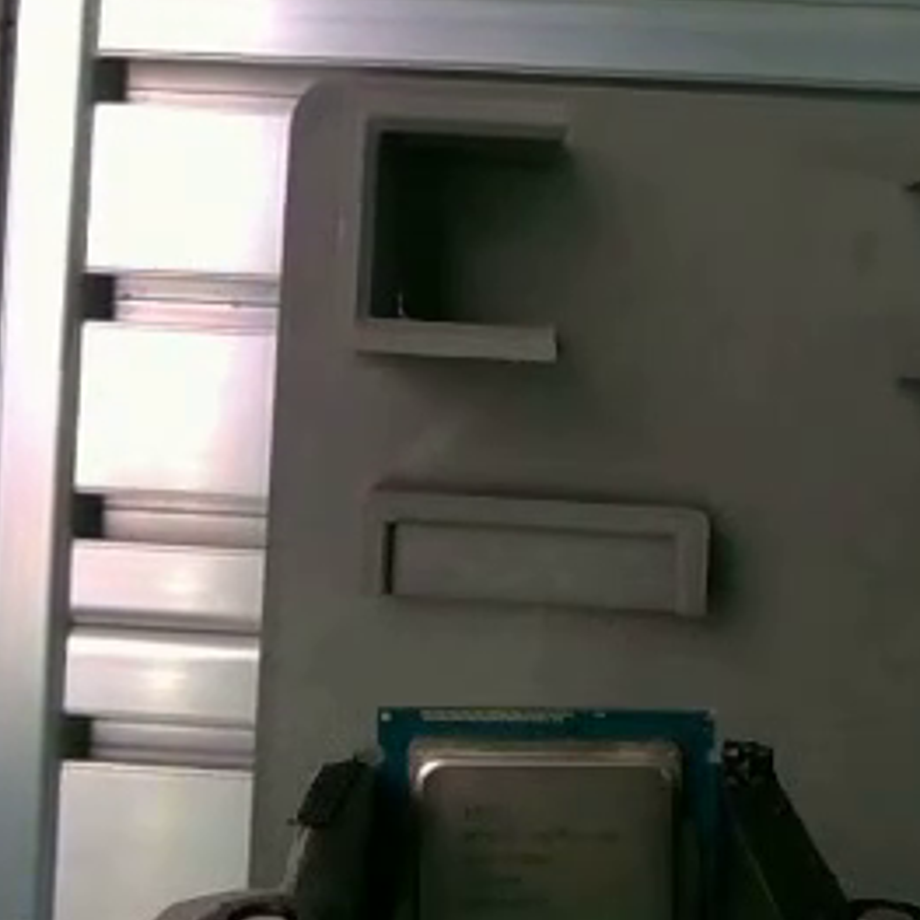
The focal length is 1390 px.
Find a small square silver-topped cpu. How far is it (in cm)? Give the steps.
Pixel: (547, 837)
Opposite edges: (418, 886), (676, 886)
Size in pixels = 676 − 418 = 258 px
Physical size ≈ 2.7 cm
Distance from the camera = focal length × physical size ÷ size in pixels = 1390 × 2.7 ÷ 258 = 14.5 cm
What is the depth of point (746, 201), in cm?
24.2
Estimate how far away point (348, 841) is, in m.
0.131
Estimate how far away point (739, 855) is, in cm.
13.1
